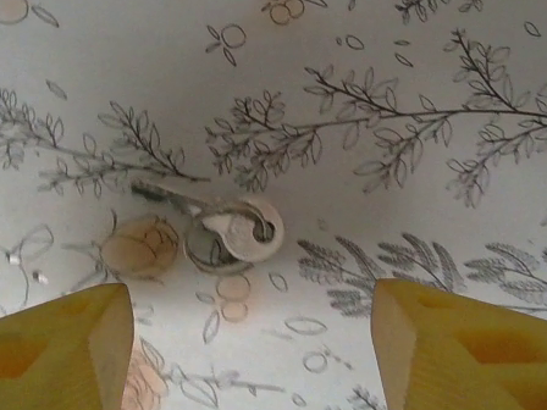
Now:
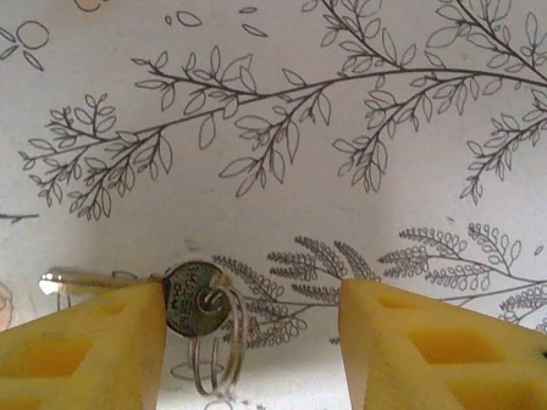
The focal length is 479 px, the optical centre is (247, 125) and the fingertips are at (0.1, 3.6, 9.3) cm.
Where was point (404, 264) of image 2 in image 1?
[485, 271]
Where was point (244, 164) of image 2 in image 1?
[375, 166]
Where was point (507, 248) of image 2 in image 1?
out of view
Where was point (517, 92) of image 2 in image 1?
out of view
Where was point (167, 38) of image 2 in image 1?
[335, 55]
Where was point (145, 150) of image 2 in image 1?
[301, 143]
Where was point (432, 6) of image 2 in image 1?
out of view
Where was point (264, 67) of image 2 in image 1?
[405, 91]
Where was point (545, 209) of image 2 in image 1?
out of view
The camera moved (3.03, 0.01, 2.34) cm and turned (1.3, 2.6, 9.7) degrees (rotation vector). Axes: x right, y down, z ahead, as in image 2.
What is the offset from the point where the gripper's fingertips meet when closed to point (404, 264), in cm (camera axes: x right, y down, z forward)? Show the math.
In image 1: (485, 271)
Lens distortion: small
Without the rotation = (485, 271) rotated by (-1.3, -2.6, -9.7) degrees = (481, 240)
Shift in x = 481 − 404 = 77 px
Pixels from centre = 481 − 247 = 234 px
Depth = (focal length × move right − pixels from centre × move ahead) / shift = (479 × 3.03 − 234 × 2.34) / 77 = (1451.37 − 547.56) / 77 = 903.81 / 77 = 11.7 cm
Right of the camera = (x − centre x) × depth / focal length = (404 − 247) × 11.7 / 479 = 3.8 cm
Down from the camera = (y − centre y) × depth / focal length = (264 − 125) × 11.7 / 479 = 3.4 cm
Offset = (right, down, depth) − fingertips = (3.8, 3.4, 11.7) − (0.1, 3.6, 9.3) = (3.7, -0.2, 2.4) cm
Is that point where the fingertips would close? no
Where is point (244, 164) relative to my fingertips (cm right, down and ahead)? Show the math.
In image 1: (375, 166)
Lens distortion: small
Without the rotation = (375, 166) rotated by (-1.3, -2.6, -9.7) degrees = (358, 156)
Shift in x = 358 − 244 = 114 px
Pixels from centre = 358 − 247 = 111 px
Depth = (focal length × move right − pixels from centre × move ahead) / shift = (479 × 3.03 − 111 × 2.34) / 114 = (1451.37 − 259.74) / 114 = 1191.63 / 114 = 10.5 cm
Right of the camera = (x − centre x) × depth / focal length = (244 − 247) × 10.5 / 479 = -0.1 cm
Down from the camera = (y − centre y) × depth / focal length = (164 − 125) × 10.5 / 479 = 0.9 cm
Offset = (right, down, depth) − fingertips = (-0.1, 0.9, 10.5) − (0.1, 3.6, 9.3) = (-0.2, -2.7, 1.2) cm
Is that point where the fingertips would close? no
